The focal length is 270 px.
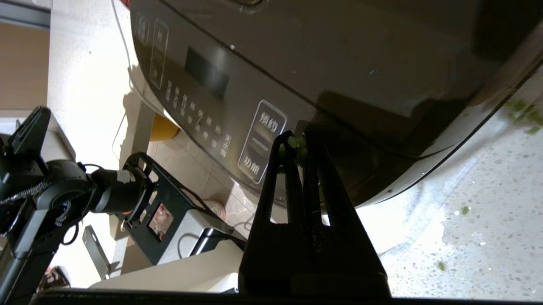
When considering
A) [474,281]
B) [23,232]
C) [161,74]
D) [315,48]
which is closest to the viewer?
[315,48]

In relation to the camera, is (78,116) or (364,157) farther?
(78,116)

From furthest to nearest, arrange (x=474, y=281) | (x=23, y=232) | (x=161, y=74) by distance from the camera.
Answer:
1. (x=23, y=232)
2. (x=474, y=281)
3. (x=161, y=74)

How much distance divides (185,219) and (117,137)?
1.067 feet

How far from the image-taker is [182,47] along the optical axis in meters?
0.163

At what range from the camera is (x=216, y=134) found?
0.537 feet

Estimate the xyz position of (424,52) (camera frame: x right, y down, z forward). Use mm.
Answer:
(48, -32, 86)

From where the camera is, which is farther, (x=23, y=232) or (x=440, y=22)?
(x=23, y=232)

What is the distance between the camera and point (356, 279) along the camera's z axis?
0.203 ft

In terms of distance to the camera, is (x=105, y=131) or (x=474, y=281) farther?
(x=105, y=131)

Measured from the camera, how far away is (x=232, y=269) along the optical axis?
384 mm

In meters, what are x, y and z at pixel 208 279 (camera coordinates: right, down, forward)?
(-0.079, 0.157, 0.340)

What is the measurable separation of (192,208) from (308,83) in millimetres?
421

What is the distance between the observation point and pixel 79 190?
0.434 m

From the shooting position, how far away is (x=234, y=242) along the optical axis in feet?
1.516

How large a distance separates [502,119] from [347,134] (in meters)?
0.219

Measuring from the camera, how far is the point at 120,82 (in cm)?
60.1

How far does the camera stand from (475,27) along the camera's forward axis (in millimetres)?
77

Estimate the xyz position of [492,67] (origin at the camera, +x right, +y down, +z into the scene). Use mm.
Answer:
(66, -25, 80)

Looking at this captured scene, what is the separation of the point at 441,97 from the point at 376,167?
34 mm

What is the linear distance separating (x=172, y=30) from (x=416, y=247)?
0.310m

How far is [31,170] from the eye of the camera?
0.387 meters

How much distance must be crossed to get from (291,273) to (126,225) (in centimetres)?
59.6
